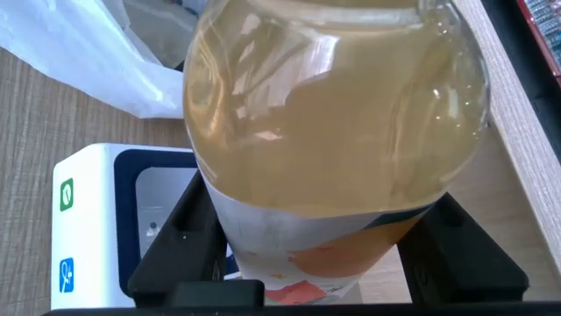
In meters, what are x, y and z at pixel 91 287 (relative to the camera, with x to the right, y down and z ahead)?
(-0.114, 0.081, 0.173)

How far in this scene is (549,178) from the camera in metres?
0.19

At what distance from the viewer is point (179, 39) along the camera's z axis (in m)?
0.32

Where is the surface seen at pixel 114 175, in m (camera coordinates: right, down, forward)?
(-0.116, 0.014, 0.201)

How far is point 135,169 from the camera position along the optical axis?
0.21 meters

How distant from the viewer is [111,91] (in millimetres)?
218

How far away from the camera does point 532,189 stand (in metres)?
0.19

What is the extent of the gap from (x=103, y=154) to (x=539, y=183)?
29.9 centimetres

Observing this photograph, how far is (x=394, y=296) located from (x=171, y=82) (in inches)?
13.47

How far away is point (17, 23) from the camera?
0.18 metres

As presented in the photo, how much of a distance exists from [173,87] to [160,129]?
0.07 meters

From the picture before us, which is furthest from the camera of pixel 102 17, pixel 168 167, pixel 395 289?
pixel 395 289

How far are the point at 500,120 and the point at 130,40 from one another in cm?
27.4

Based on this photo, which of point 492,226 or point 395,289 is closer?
point 492,226

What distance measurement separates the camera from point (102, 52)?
0.20 m

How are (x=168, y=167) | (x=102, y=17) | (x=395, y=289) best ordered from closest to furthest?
(x=102, y=17)
(x=168, y=167)
(x=395, y=289)

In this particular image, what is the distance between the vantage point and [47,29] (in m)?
0.18

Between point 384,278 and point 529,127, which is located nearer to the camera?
point 529,127

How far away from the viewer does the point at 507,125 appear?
0.680 feet

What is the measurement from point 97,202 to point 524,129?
0.30 m

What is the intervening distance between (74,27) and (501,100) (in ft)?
0.99

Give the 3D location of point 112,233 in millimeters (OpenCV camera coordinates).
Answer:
(-111, 52, 190)
